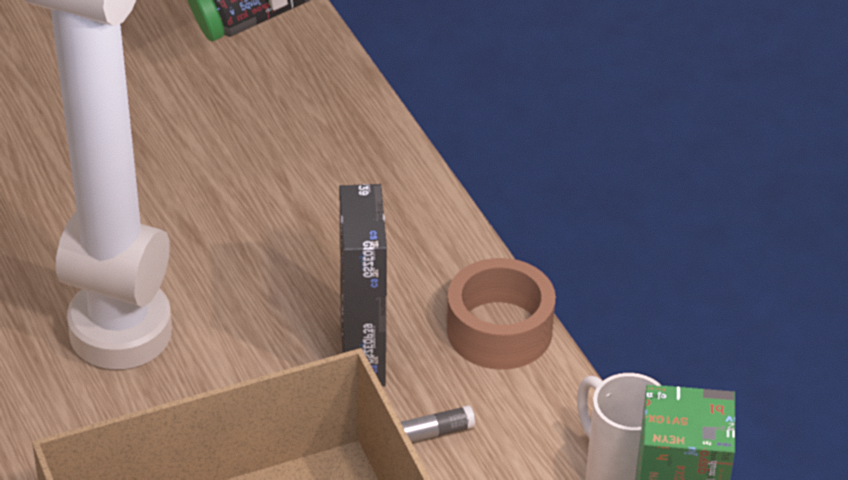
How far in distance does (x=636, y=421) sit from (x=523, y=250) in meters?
1.282

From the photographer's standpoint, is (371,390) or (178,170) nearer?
(371,390)

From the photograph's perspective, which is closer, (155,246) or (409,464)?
(409,464)

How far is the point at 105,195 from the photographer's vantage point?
7.039 ft

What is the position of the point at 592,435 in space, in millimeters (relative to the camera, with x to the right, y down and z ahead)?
(148, 172, 2129)

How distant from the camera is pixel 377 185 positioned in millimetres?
2201

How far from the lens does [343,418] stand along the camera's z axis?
2.189 meters

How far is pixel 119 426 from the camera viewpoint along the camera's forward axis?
6.825ft

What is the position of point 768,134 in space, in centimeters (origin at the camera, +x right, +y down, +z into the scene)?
(51.7, -15.8, 363.1)

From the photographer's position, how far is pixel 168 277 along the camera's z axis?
7.775ft

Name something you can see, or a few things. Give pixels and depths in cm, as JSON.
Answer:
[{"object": "box", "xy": [363, 273], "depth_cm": 216.4}]

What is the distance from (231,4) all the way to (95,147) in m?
0.331

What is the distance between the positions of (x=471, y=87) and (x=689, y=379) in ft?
2.177

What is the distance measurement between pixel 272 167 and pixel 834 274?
3.920 ft

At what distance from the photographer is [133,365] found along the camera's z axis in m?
2.276

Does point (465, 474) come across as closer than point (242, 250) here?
Yes

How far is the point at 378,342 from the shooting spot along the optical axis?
7.310 ft

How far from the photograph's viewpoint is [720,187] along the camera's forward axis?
3.545 metres
